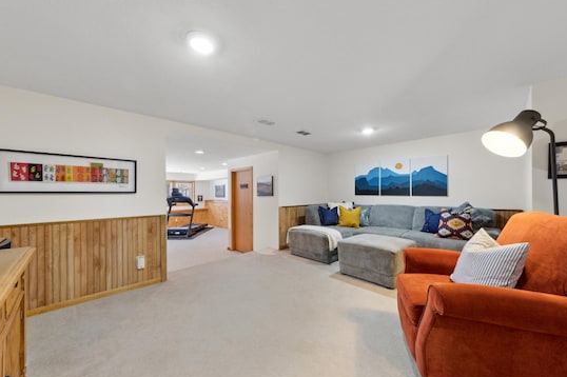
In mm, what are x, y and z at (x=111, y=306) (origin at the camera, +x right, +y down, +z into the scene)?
(-1778, 1231, 2441)

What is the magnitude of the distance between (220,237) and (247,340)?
205 inches

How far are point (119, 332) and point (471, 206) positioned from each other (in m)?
4.79

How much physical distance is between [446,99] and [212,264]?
3969mm

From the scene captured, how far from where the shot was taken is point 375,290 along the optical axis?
2812 mm

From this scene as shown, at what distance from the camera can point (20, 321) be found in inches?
55.1

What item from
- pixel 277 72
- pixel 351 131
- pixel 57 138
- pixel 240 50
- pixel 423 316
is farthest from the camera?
pixel 351 131

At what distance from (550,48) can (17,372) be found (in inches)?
154

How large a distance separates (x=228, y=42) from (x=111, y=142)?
2.10 m

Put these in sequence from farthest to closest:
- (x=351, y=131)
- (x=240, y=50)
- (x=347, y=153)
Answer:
1. (x=347, y=153)
2. (x=351, y=131)
3. (x=240, y=50)

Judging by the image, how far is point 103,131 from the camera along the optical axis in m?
2.78

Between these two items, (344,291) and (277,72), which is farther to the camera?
(344,291)

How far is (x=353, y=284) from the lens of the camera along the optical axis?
2978 mm

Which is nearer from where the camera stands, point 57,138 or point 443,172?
point 57,138

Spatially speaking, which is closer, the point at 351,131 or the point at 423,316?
the point at 423,316

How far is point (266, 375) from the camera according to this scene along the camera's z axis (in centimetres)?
149

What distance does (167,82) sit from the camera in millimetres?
2183

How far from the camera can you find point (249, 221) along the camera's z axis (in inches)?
202

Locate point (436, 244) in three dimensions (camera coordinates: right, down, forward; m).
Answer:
(2.19, 0.80, 3.30)

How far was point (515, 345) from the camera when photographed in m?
1.16

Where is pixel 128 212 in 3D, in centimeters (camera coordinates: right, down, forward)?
(-191, 30, 294)

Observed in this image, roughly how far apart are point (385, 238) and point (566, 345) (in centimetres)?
228

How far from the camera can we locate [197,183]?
31.6ft
